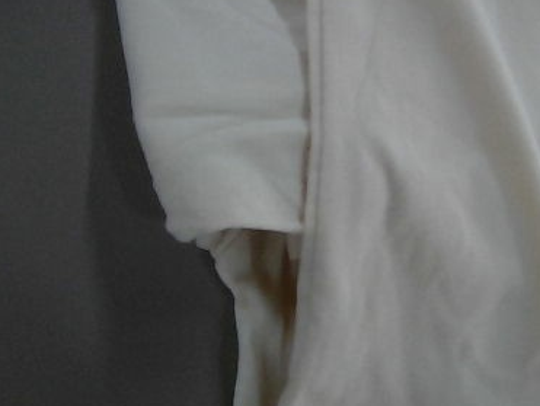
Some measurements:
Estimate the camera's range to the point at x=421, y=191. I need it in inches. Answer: Approximately 6.7 inches.
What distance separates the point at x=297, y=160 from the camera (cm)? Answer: Approximately 16.5 centimeters.
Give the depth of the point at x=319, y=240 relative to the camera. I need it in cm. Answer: Roughly 16.5 centimeters.
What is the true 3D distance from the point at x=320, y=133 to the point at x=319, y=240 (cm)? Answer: Somewhere around 2.7 centimeters.
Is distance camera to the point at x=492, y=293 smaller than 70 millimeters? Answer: Nope.
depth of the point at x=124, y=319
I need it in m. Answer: It's roughly 0.164 meters from the lens.
